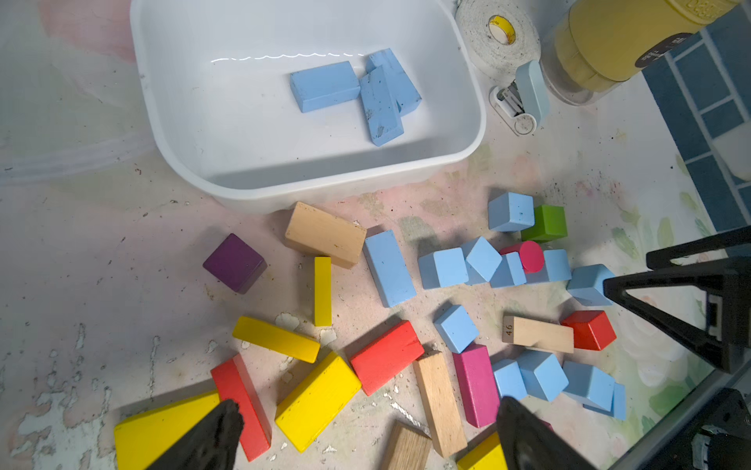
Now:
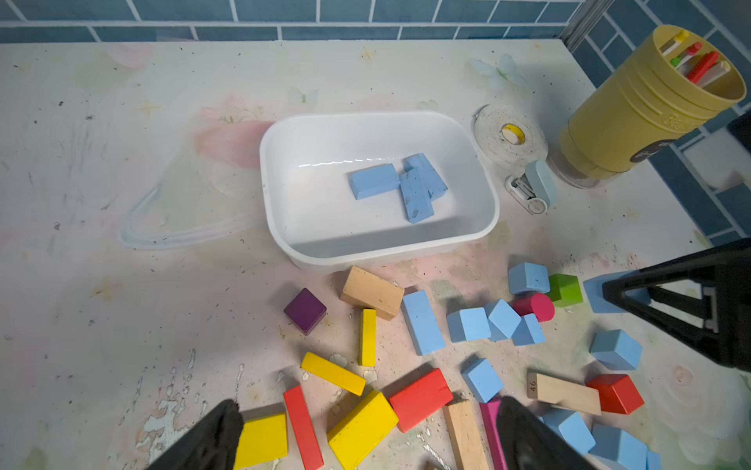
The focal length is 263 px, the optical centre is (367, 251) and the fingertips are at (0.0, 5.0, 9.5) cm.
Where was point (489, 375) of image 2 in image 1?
[464, 323]
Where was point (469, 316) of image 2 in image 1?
[444, 259]
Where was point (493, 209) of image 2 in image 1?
[478, 123]
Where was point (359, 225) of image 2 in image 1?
[306, 148]
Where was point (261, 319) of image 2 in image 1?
[178, 277]
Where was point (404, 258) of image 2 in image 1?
[367, 190]
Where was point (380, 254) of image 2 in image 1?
[335, 182]
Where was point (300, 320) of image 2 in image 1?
[228, 276]
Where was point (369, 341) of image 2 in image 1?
[323, 296]
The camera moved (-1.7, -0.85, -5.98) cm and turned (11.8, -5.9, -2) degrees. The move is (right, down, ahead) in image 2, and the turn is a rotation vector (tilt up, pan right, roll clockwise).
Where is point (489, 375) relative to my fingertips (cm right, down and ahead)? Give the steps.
In image 1: (464, 323)
Lens distortion: small, but non-square pixels can throw off triangulation
Estimated depth ≈ 27.3 cm
Right of the camera ≈ 12.7 cm
Down from the camera ≈ 12.0 cm
Offset = (right, down, depth) − fingertips = (12.7, 12.0, 27.3) − (0.0, 5.0, 9.5) = (12.7, 7.0, 17.8) cm
Is that point where the fingertips would close? no
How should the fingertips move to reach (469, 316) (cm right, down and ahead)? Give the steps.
In image 1: (444, 259)
Lens distortion: small
With the camera's turn undone = (444, 259) rotated by (-11.8, 5.9, 2) degrees = (476, 319)
Shift in x = 476 − 469 = 7 px, too small to triangulate
Estimated depth ≈ 27.7 cm
Right of the camera ≈ 10.8 cm
Down from the camera ≈ 6.5 cm
Offset = (right, down, depth) − fingertips = (10.8, 6.5, 27.7) − (0.0, 5.0, 9.5) = (10.8, 1.5, 18.2) cm
Is that point where the fingertips would close? no
